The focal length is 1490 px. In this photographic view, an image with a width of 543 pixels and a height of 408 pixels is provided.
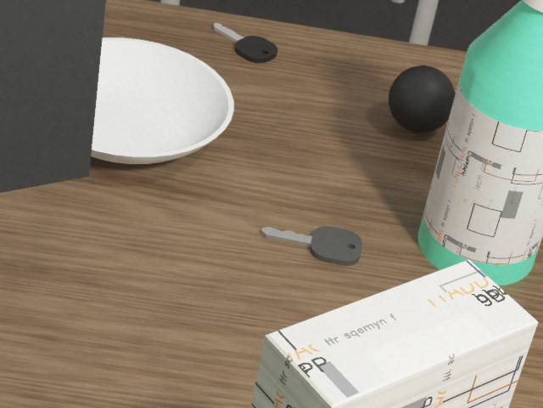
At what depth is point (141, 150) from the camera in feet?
2.724

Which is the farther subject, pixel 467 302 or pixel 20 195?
pixel 20 195

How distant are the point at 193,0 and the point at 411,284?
2.064 meters

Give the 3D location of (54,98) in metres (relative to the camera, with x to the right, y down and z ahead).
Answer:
(-0.089, -0.043, 0.613)

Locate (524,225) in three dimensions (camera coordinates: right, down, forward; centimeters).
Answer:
(13.0, 1.1, 76.6)

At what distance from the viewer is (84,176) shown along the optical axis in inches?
25.46

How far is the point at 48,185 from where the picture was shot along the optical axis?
0.799 metres

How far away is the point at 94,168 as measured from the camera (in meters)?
0.817

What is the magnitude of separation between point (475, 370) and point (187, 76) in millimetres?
413

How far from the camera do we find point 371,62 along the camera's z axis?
3.116ft

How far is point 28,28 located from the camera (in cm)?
58.6

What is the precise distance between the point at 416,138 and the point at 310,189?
92 mm

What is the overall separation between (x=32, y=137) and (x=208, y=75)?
0.855ft

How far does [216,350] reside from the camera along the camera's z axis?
0.717 meters

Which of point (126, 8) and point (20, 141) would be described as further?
point (126, 8)

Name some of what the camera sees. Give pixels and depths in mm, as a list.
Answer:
- ball [422,99]: 867 mm
- key [323,243]: 790 mm

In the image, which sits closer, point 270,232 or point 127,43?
point 270,232

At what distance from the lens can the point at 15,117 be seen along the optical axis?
609 millimetres
